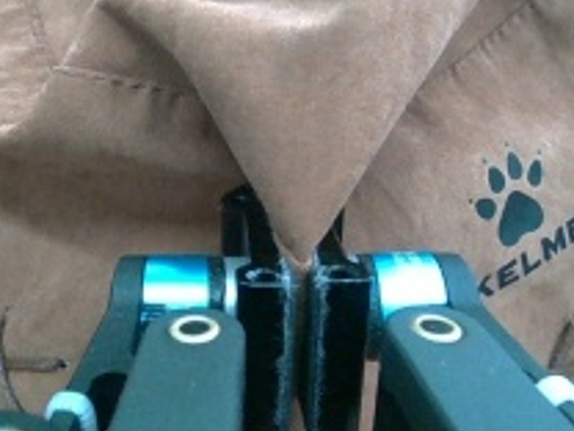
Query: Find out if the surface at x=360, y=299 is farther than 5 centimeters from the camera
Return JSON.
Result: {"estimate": true}
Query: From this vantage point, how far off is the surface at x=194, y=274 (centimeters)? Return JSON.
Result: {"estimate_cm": 8.8}
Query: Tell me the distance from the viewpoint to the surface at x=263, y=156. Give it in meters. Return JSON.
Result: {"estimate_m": 0.096}
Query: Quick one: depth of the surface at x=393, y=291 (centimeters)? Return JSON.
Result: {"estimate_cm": 8.8}
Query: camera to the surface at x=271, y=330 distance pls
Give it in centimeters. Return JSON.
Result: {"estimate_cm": 8.8}
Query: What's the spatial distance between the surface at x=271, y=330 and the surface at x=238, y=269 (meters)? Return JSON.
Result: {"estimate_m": 0.010}
